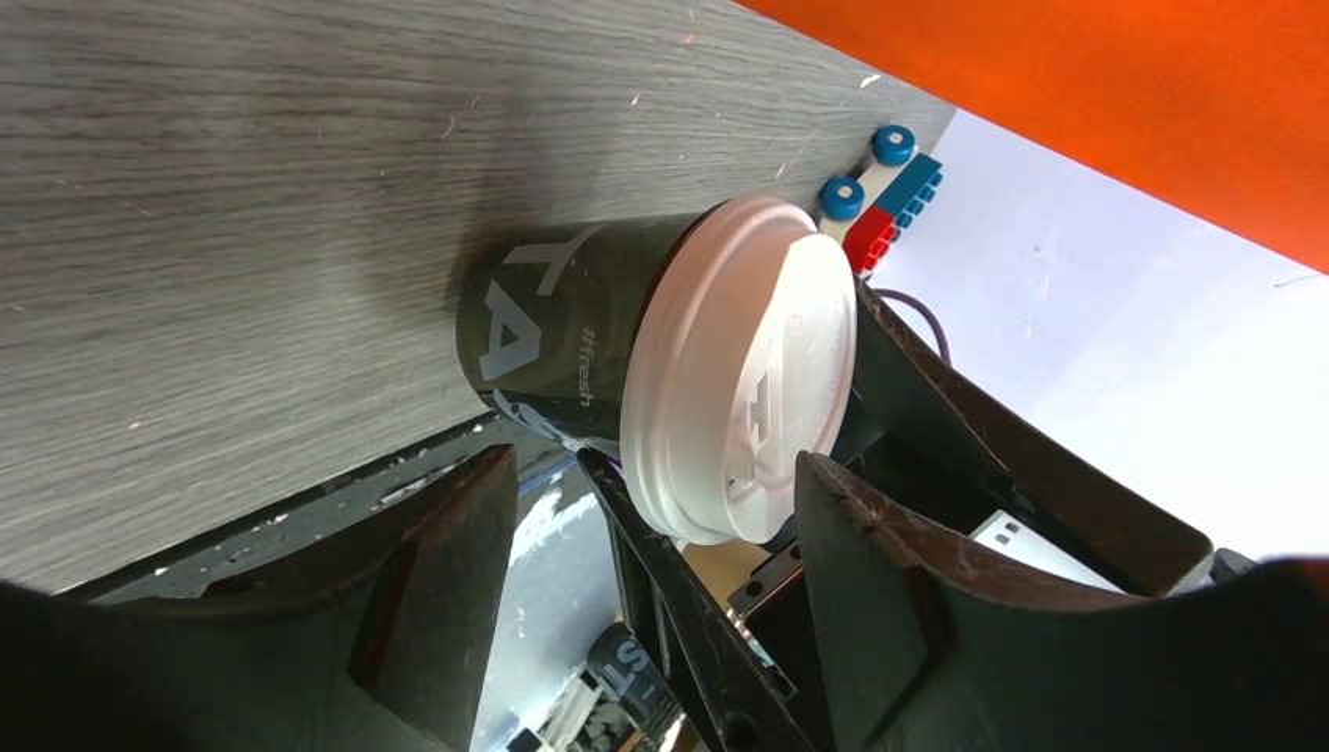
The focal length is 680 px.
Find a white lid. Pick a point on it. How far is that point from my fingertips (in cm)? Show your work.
Where the fingertips would meet: pixel (653, 461), depth ≈ 14.9 cm
White lid: pixel (740, 368), depth ≈ 13.9 cm
Ahead = object depth - fingertip depth = 13.9 - 14.9 = -1.0 cm
Right of the fingertips ≈ 1.8 cm
Down from the fingertips ≈ -2.0 cm
Total distance = sqrt(ahead^2 + right^2 + down^2) = sqrt((-1.0)^2 + 1.8^2 + (-2.0)^2) = 2.9 cm
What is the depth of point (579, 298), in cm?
16.8
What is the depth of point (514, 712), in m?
0.614
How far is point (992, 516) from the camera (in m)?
0.207
